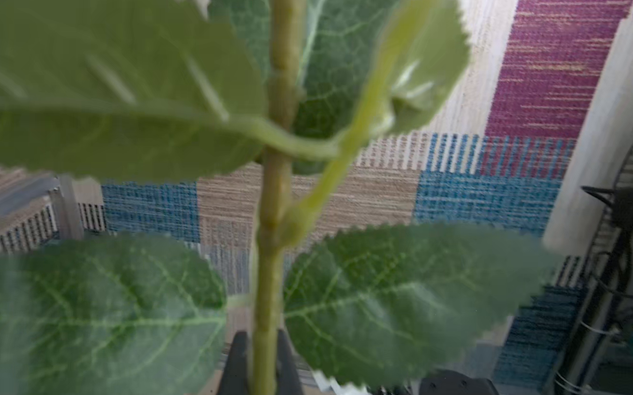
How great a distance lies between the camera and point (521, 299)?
0.080m

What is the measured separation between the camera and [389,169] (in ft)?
1.885

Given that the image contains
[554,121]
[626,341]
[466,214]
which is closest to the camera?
[554,121]

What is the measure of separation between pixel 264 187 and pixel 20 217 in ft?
2.327

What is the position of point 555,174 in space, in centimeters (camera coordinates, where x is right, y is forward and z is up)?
(37.0, 58.7, 3.9)

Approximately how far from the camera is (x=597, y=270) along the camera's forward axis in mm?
660

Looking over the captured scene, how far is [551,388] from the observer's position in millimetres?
761

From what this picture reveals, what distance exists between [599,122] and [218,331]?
0.660 metres

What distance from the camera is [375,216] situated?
0.613 meters

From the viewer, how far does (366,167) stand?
1.879ft

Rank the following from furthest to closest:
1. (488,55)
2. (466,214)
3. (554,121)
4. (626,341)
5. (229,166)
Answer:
(626,341) → (466,214) → (554,121) → (488,55) → (229,166)

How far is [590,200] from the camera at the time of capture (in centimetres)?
60.8

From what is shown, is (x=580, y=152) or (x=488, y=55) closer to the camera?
(x=488, y=55)

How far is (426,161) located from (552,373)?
0.505 meters

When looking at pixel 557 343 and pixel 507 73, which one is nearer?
pixel 507 73

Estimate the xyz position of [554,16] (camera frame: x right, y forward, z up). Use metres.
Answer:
(0.320, 0.486, 0.236)

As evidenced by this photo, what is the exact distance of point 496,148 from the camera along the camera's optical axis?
0.565 meters

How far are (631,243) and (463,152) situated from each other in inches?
11.20

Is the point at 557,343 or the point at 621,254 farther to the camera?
the point at 557,343

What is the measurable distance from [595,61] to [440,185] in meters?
0.255

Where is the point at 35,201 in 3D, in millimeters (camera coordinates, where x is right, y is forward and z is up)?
(-553, 555, -10)

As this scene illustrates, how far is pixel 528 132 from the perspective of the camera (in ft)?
1.822

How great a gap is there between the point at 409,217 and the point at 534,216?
7.83 inches
